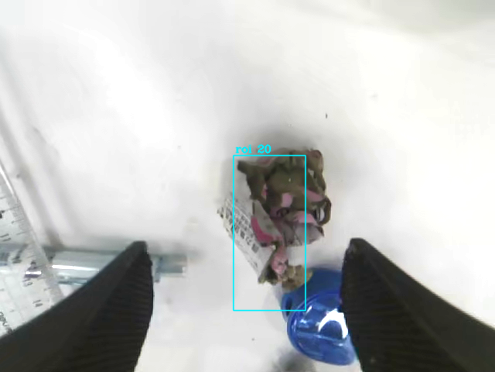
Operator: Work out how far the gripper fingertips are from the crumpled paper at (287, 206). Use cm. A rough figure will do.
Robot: The crumpled paper at (287, 206) is 3cm away.
